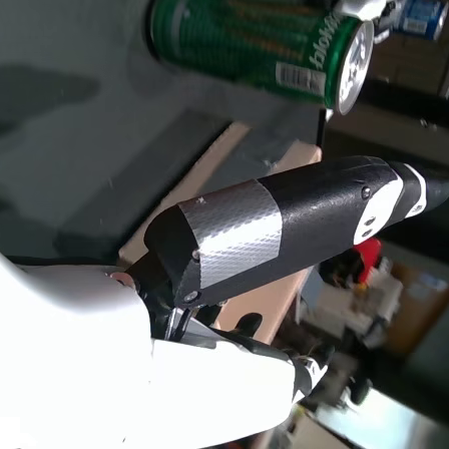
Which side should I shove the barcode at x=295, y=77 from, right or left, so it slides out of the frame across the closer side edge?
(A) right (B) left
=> B
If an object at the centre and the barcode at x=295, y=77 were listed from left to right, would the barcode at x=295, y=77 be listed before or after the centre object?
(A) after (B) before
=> A
